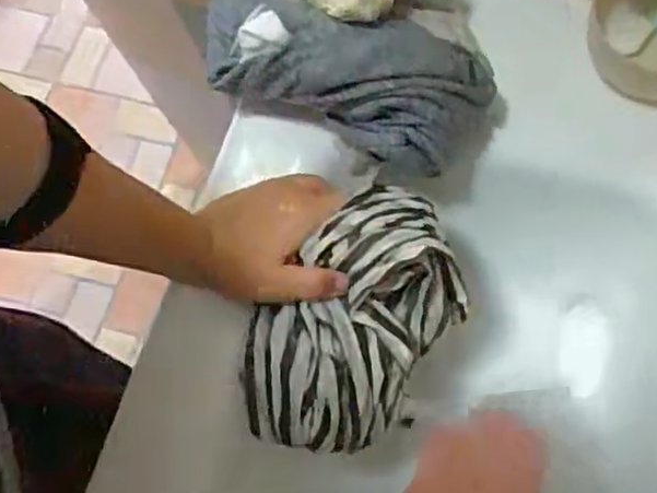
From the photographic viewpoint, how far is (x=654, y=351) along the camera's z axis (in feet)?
1.755

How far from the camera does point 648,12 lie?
530mm

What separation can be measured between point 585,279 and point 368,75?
0.239 meters

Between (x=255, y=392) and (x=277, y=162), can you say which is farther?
(x=277, y=162)

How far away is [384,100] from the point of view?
1.576 feet

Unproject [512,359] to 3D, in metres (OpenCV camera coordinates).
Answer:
(0.154, 0.095, 0.595)

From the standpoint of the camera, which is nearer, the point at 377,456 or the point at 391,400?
the point at 391,400

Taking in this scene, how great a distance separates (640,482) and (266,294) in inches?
12.79

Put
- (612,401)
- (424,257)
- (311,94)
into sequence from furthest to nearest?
(612,401) > (311,94) > (424,257)

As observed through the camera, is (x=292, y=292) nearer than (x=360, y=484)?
Yes

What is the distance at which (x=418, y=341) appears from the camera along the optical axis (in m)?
0.480

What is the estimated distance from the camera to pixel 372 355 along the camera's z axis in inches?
18.44

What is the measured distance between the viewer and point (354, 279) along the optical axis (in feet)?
1.527

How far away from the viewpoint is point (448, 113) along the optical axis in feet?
1.583

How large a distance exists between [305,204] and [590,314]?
9.82 inches

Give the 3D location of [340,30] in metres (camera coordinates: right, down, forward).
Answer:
(0.008, -0.142, 0.477)

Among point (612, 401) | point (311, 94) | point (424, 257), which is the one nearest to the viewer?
point (424, 257)

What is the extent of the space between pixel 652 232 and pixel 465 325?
17.4 cm

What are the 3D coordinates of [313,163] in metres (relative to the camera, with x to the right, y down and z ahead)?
(-0.012, -0.067, 0.589)

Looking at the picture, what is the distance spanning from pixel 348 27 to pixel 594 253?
0.255 m

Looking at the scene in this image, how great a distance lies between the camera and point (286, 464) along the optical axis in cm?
56.5

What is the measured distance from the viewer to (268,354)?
1.556 ft
